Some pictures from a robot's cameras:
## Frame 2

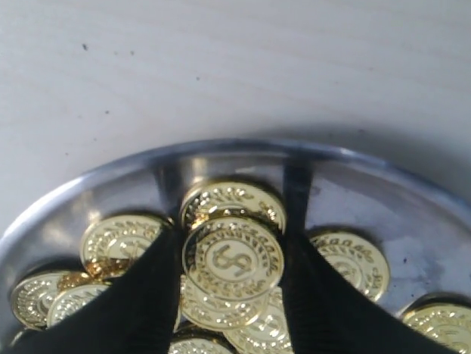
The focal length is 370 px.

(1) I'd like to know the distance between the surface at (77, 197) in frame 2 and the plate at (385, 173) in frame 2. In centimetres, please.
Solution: Estimated: 9.5 centimetres.
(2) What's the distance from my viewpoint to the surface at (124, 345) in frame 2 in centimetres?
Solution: 6.3 centimetres, roughly.
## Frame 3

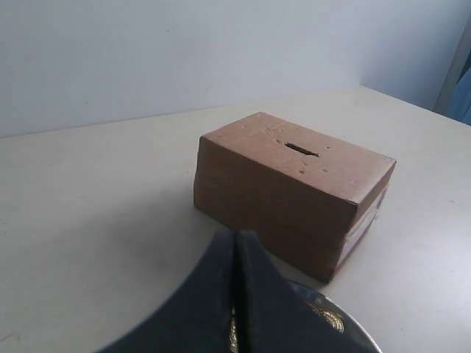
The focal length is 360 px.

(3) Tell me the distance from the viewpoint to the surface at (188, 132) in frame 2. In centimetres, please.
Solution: I'd say 11.6 centimetres.
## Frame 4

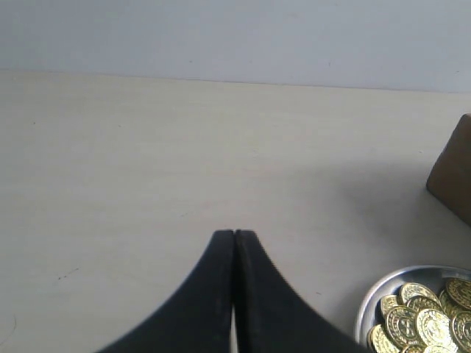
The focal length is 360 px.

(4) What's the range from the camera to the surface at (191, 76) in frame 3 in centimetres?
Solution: It's 73.9 centimetres away.
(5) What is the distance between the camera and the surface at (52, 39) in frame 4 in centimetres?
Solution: Somewhere near 59.9 centimetres.
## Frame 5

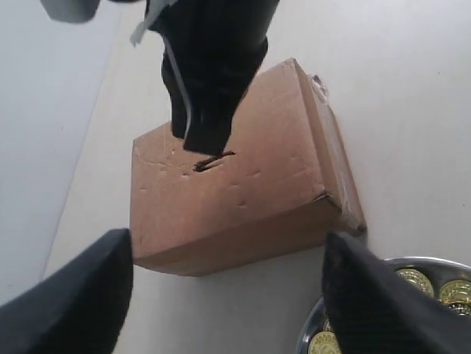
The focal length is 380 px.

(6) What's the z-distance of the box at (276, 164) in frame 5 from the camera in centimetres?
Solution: About 29.8 centimetres.
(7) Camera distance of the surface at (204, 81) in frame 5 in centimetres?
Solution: Somewhere near 21.9 centimetres.
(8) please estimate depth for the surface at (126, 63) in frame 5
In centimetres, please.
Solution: I'd say 68.2 centimetres.
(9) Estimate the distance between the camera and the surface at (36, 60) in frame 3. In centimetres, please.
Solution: 55.6 centimetres, roughly.
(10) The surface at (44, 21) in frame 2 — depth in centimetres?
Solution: It's 10.4 centimetres away.
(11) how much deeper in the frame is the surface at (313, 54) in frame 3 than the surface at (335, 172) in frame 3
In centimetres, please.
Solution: The surface at (313, 54) in frame 3 sits 54.4 centimetres further back.
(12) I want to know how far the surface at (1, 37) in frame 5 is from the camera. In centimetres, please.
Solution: About 55.8 centimetres.
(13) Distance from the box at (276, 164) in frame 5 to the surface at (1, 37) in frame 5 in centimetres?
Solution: Looks like 49.8 centimetres.
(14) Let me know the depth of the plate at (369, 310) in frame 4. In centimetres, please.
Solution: 27.9 centimetres or so.
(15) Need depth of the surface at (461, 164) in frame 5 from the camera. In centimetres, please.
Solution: That's 32.6 centimetres.
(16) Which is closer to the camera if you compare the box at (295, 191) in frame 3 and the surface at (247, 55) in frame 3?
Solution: The box at (295, 191) in frame 3 is nearer the lens.
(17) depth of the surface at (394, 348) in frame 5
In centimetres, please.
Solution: The camera is 7.7 centimetres from the surface at (394, 348) in frame 5.
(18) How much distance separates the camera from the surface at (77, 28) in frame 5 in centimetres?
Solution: 67.3 centimetres or so.
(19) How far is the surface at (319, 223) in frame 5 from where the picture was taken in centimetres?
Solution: Close to 30.5 centimetres.
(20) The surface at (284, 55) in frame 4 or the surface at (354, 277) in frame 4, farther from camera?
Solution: The surface at (284, 55) in frame 4 sits farther back.
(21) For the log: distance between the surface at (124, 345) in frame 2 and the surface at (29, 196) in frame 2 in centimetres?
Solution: Looks like 8.6 centimetres.
